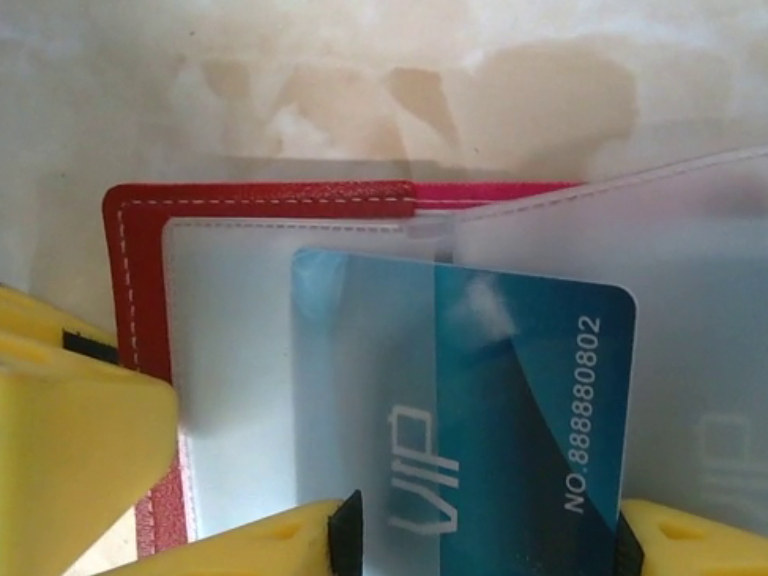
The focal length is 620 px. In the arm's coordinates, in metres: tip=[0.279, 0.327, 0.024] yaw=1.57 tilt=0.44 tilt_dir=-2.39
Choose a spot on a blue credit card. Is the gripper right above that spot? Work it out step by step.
Blue credit card: pixel (508, 415)
Going straight down, the gripper lands at: (480, 530)
Gap right in the picture ~ 0.005 m
Gap up in the picture ~ 0.019 m
Picture right, in the arm's axes = (cos(yaw), sin(yaw)) = (cos(1.57), sin(1.57)) = (0.001, 1.000)
Picture up, in the arm's axes = (-sin(yaw), cos(yaw)) = (-1.000, 0.001)
Move = gap right * picture right + gap up * picture up = 0.005 * (0.001, 1.000) + 0.019 * (-1.000, 0.001) = (-0.019, 0.005) m
Goal = tip + move = (0.279, 0.327) + (-0.019, 0.005) = (0.260, 0.332) m
Distance to move = sqrt((-0.019)**2 + 0.005**2) = 0.01965 m
Lined up (within 0.02 m)? 0.01965 < 0.02, so yes
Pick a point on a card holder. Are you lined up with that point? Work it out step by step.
Card holder: pixel (257, 198)
Going straight down, the gripper lands at: (480, 530)
Gap right in the picture ~ -0.045 m
Gap up in the picture ~ 0.050 m
Picture right, in the arm's axes = (cos(yaw), sin(yaw)) = (cos(1.57), sin(1.57)) = (0.001, 1.000)
Picture up, in the arm's axes = (-sin(yaw), cos(yaw)) = (-1.000, 0.001)
Move = gap right * picture right + gap up * picture up = -0.045 * (0.001, 1.000) + 0.050 * (-1.000, 0.001) = (-0.050, -0.045) m
Goal = tip + move = (0.279, 0.327) + (-0.050, -0.045) = (0.229, 0.282) m
Distance to move = sqrt((-0.050)**2 + (-0.045)**2) = 0.067 m
Lined up (within 0.02 m)? 0.067 >= 0.02, so no
